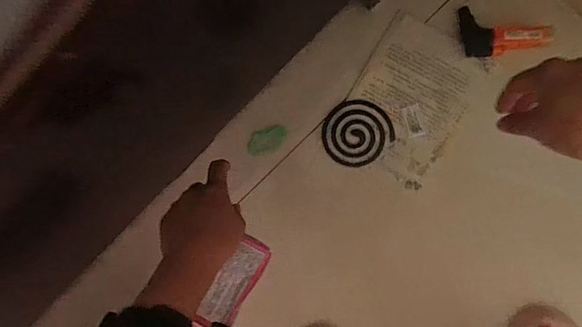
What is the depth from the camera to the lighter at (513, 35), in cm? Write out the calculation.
Edges: (456, 15), (552, 39)
True size parallel to the image plane ~ 12.9 cm
Size in pixels = sqrt((552 - 456)**2 + (39 - 15)**2) = 99 px
Focal length ~ 400 px
Distance = focal length * true size / size in pixels = 400 * 12.9 / 99 = 52.1 cm
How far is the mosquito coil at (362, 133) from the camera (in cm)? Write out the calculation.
Edges: (321, 133), (395, 133)
True size parallel to the image plane ~ 10.9 cm
Size in pixels = 395 - 321 = 74 px
Distance = focal length * true size / size in pixels = 400 * 10.9 / 74 = 58.9 cm
